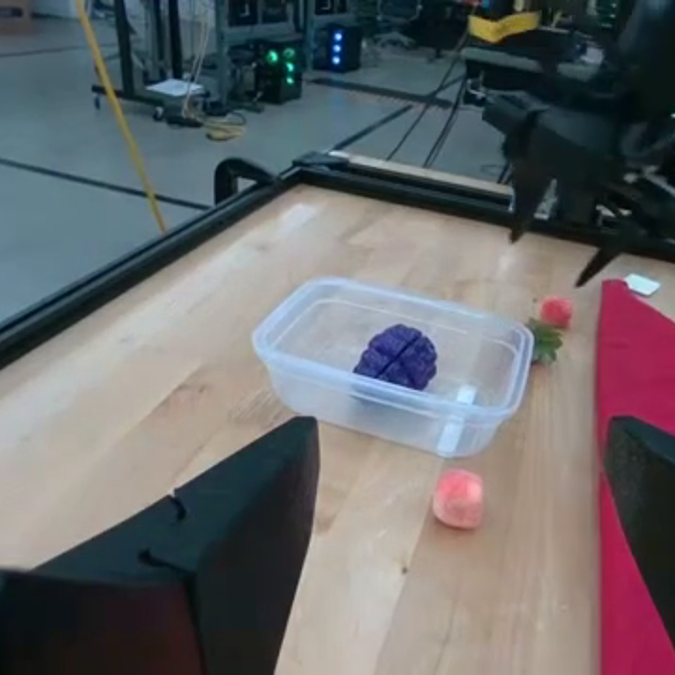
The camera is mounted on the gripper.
Reading the picture as a north-up map, is the purple fruit located at (396,362) further south than the pink fruit located at (458,486)?
No.

Is the strip of image to the left of the pink fruit located at (458,486) narrower than the strip to its right?
No.

Suppose the image is cut in two down the middle and only the left piece is saved. Is the pink fruit located at (458,486) in the saved piece?
No.

